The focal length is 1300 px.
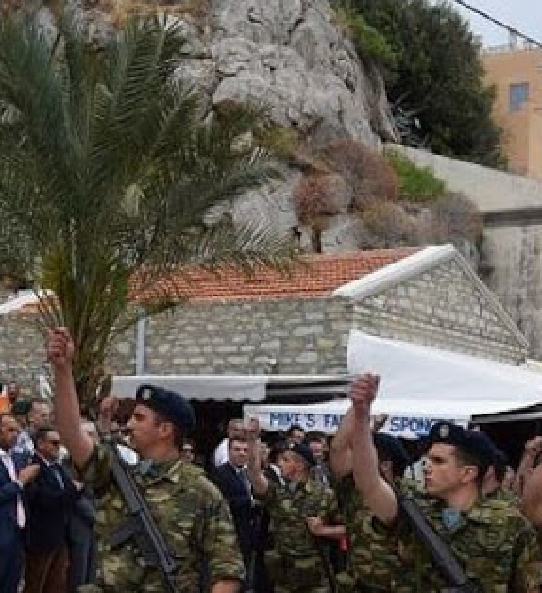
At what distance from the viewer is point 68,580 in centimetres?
1094

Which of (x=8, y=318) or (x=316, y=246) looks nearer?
(x=8, y=318)

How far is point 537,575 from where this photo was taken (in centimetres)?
461

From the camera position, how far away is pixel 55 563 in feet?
33.5

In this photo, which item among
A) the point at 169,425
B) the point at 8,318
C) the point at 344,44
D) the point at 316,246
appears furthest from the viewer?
the point at 344,44

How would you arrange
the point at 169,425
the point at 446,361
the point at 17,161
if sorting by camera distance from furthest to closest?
the point at 446,361 → the point at 17,161 → the point at 169,425

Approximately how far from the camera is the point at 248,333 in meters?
19.2

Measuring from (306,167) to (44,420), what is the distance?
21.6 metres

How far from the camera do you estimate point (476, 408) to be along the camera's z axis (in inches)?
591

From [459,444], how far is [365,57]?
36.8 meters

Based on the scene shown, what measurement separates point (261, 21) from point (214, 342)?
16715mm

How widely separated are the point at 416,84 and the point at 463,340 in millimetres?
23149

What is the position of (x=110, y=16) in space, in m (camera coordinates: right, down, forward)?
(-4.06, -7.05, 33.31)

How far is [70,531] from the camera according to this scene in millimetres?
10582

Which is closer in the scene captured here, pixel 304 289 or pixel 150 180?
pixel 150 180

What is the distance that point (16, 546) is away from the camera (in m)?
9.64

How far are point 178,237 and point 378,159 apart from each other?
1881 cm

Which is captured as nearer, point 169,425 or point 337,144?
point 169,425

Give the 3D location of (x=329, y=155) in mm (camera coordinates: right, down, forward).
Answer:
(1427, -3442, 32517)

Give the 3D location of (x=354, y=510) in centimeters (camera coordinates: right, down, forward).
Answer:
(39, 100, 604)

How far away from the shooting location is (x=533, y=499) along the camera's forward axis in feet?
18.4

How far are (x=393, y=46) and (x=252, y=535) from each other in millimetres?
33253

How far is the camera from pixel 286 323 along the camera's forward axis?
61.9 ft
